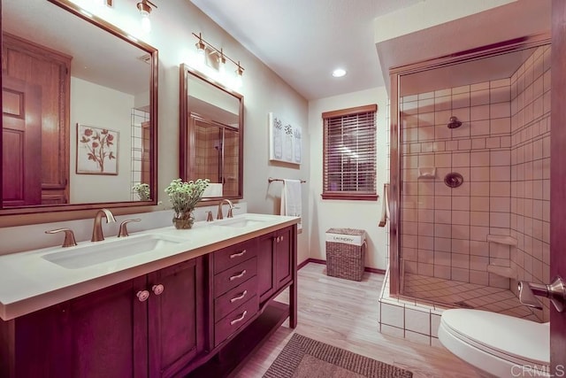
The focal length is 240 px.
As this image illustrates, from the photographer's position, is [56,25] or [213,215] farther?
[213,215]

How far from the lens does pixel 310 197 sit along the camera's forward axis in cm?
345

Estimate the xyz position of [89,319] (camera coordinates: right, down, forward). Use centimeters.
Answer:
(-57, 38, 69)

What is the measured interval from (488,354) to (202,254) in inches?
51.3

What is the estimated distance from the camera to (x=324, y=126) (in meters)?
3.36

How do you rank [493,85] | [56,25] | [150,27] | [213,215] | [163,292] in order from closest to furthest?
[163,292], [56,25], [150,27], [213,215], [493,85]

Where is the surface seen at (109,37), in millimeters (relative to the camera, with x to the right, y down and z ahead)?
(-888, -773, 1210)

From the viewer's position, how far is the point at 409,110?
2266 millimetres

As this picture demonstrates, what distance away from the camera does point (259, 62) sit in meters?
2.35

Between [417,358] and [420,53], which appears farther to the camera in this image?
[420,53]

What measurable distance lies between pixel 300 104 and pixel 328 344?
107 inches

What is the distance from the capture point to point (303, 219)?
129 inches

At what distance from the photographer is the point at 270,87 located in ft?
8.28

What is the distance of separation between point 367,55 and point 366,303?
237 centimetres

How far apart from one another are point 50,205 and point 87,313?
1.97 feet

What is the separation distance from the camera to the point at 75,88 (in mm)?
1075

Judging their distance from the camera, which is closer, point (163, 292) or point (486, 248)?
point (163, 292)

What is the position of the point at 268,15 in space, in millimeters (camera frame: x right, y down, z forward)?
(-108, -1283, 1752)

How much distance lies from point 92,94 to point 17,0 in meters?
0.38

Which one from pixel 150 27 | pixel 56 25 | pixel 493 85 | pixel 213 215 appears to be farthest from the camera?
pixel 493 85

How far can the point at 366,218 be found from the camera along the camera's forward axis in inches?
122

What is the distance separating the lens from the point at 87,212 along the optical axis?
113 centimetres

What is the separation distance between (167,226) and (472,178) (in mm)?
2790
